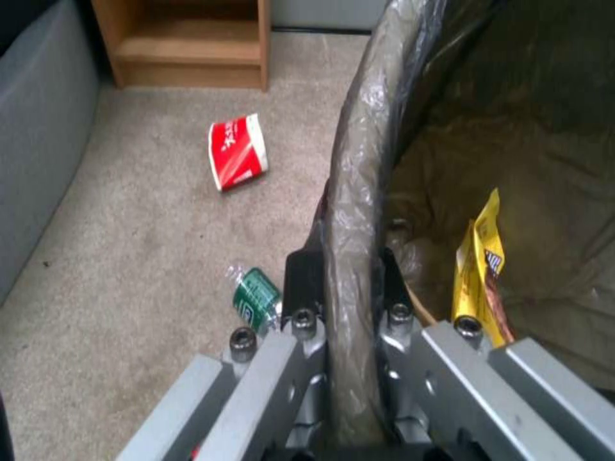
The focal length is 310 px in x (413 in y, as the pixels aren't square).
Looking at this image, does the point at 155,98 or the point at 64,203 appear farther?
the point at 155,98

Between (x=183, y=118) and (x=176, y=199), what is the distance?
225 mm

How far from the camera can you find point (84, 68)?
67.1cm

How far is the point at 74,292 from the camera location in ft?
1.623

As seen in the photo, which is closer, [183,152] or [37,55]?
[37,55]

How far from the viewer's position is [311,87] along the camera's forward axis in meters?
0.871

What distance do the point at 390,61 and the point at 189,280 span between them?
487 millimetres

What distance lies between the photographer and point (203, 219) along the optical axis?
593mm

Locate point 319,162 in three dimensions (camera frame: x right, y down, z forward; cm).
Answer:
(2.5, -11.9, 69.6)

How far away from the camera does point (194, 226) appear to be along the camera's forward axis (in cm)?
58.4

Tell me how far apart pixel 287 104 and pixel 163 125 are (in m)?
0.303

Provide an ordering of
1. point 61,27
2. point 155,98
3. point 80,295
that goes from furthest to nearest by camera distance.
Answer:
point 155,98
point 61,27
point 80,295

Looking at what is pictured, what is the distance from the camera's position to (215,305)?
0.509m

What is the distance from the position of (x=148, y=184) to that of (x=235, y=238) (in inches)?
8.15

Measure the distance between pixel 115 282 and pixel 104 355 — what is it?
0.308ft

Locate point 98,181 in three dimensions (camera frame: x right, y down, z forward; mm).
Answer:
(-410, -78, 617)

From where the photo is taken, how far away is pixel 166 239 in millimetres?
565

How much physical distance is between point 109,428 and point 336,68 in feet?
2.740

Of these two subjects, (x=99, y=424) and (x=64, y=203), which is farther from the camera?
(x=64, y=203)

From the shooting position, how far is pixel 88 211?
1.884 feet

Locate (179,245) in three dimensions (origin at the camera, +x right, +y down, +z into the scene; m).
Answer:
(-0.228, 0.014, 0.560)

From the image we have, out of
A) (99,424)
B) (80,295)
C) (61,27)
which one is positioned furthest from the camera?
(61,27)

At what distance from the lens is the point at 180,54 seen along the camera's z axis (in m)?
0.807
